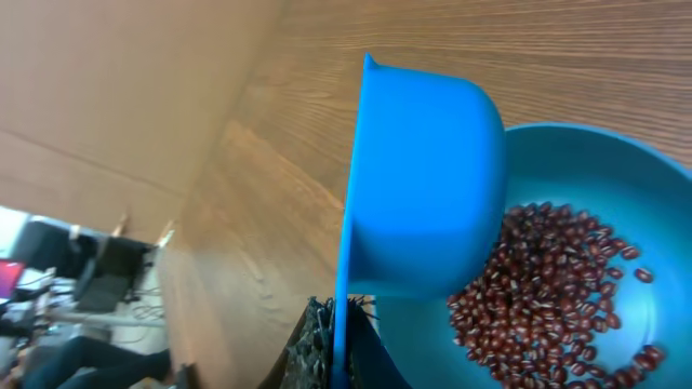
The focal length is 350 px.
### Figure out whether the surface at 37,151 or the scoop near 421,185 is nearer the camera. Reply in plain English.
The nearer one is the scoop near 421,185.

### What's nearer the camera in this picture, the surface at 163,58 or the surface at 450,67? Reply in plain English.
The surface at 450,67, it seems.

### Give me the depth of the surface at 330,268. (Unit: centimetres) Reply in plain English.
The camera is 41.2 cm from the surface at 330,268.

